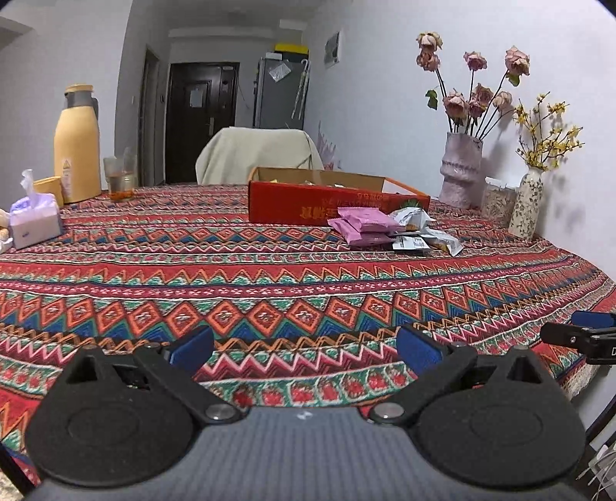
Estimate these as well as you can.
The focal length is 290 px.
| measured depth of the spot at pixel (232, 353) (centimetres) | 19.3 |
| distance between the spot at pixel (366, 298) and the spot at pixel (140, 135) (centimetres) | 385.7 |
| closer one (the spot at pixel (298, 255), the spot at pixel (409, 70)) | spot at pixel (298, 255) |
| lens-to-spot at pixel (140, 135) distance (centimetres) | 302.0 |
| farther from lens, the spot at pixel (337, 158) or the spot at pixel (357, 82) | spot at pixel (337, 158) |
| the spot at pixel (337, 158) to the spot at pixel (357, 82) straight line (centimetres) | 61.7 |
